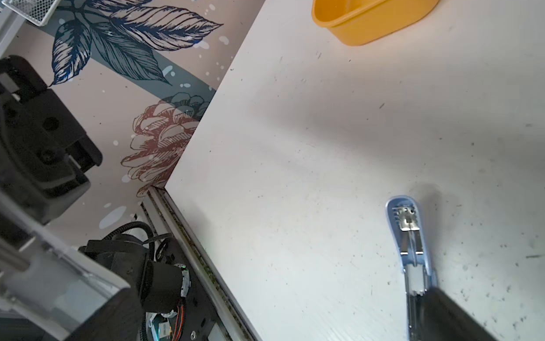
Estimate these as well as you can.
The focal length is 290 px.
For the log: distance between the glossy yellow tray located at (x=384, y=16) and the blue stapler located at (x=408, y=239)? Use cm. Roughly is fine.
Estimated: 24 cm.
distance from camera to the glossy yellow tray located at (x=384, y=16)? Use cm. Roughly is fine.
That's 33 cm.
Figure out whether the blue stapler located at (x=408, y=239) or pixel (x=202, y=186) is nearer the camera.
The blue stapler located at (x=408, y=239) is the nearer one.
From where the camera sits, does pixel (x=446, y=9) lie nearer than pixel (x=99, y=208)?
Yes
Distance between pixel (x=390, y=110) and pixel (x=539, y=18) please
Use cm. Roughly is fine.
It's about 15 cm.
